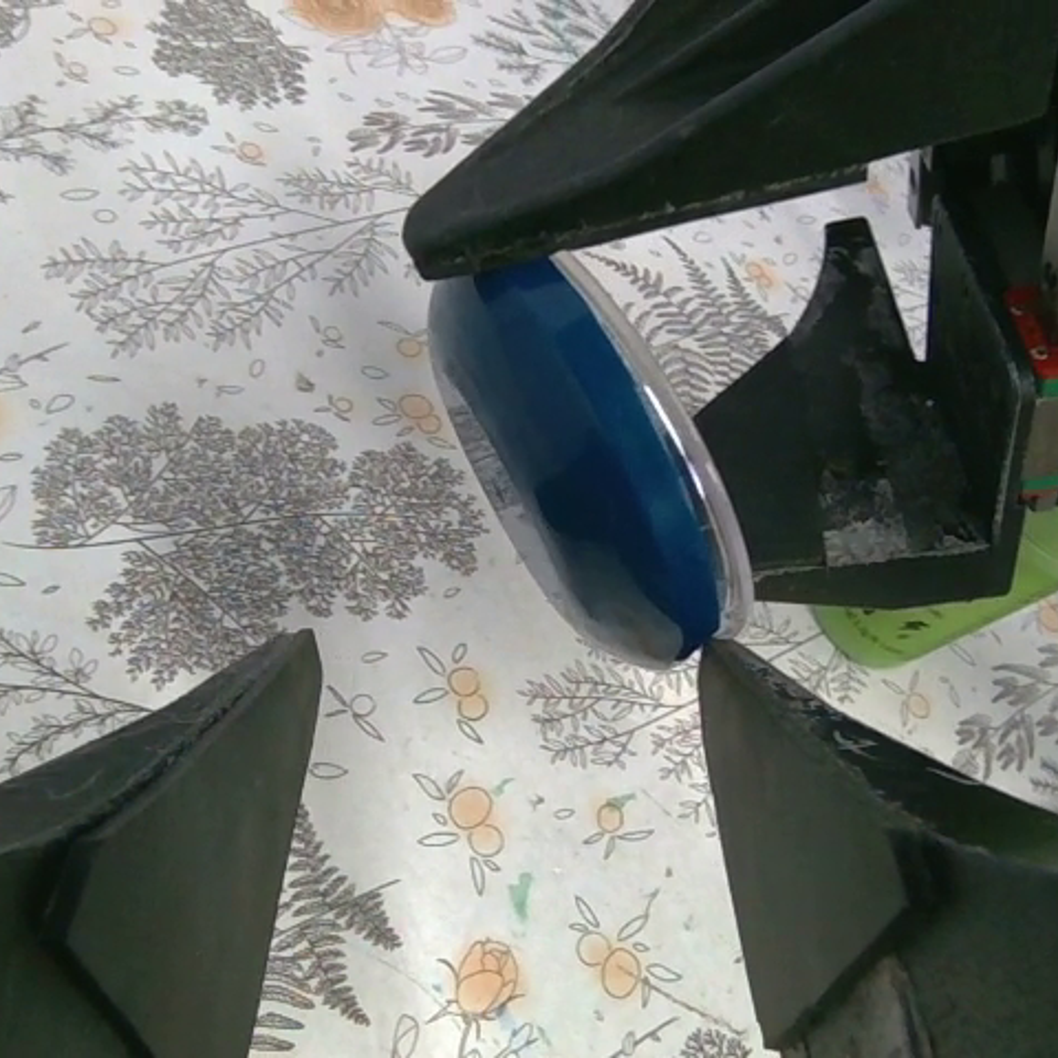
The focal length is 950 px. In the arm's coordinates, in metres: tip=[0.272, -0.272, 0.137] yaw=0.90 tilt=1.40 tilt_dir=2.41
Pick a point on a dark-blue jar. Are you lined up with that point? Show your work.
Dark-blue jar: at (571, 463)
Spot straight below the gripper: (504, 658)
Error right in the image ≈ -0.005 m (as if seen from straight overhead; perspective puts the point's pixel right of the landing spot)
Error up in the image ≈ 0.010 m
Image right, in the arm's axes = (cos(yaw), sin(yaw)) = (cos(0.90), sin(0.90)) = (0.622, 0.783)
Image up, in the arm's axes = (-sin(yaw), cos(yaw)) = (-0.783, 0.622)
Move = error right * image right + error up * image up = -0.005 * (0.622, 0.783) + 0.010 * (-0.783, 0.622) = (-0.011, 0.002) m
Target = tip + move = (0.272, -0.272) + (-0.011, 0.002) = (0.261, -0.270) m
Distance to move = sqrt((-0.011)^2 + 0.002^2) = 0.011 m
Lined up (within 0.02 m)? 0.011 < 0.02, so yes
